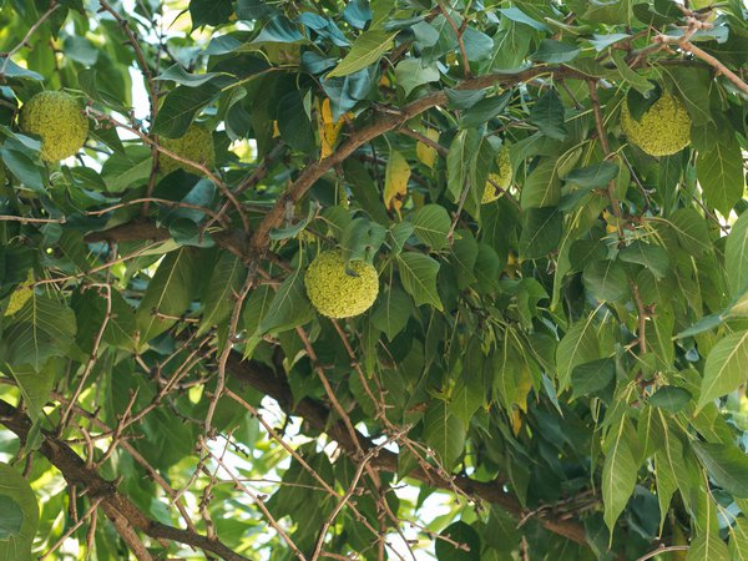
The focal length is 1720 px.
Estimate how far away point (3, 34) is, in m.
3.838
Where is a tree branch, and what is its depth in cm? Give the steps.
Position in the image: (384, 458)
Edges: (227, 368), (586, 542)
Span in the image = √((586 - 227)² + (542 - 368)²) = 399 px
True span ≈ 68.2 cm
Distance from the camera = focal length · true span / span in the image = 1720 · 68.2 / 399 = 294.0 cm
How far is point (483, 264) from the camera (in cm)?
246.0
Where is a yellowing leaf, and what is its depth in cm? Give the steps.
Position in the image: (395, 181)
Edges: (398, 152), (398, 215)
Span in the image = 215 - 152 = 63 px
True span ≈ 9.2 cm
Distance from the camera = focal length · true span / span in the image = 1720 · 9.2 / 63 = 251.2 cm
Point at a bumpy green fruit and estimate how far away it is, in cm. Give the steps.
Position in the image: (340, 286)
Edges: (304, 276), (375, 296)
Span in the image = √((375 - 304)² + (296 - 276)²) = 74 px
True span ≈ 9.9 cm
Distance from the camera = focal length · true span / span in the image = 1720 · 9.9 / 74 = 230.1 cm
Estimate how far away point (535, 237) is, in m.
2.282
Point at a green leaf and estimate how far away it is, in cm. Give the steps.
Position in the image: (617, 474)
Edges: (611, 531), (623, 418)
Span in the image = √((623 - 611)² + (531 - 418)²) = 114 px
True span ≈ 14.8 cm
Distance from the camera = focal length · true span / span in the image = 1720 · 14.8 / 114 = 223.3 cm
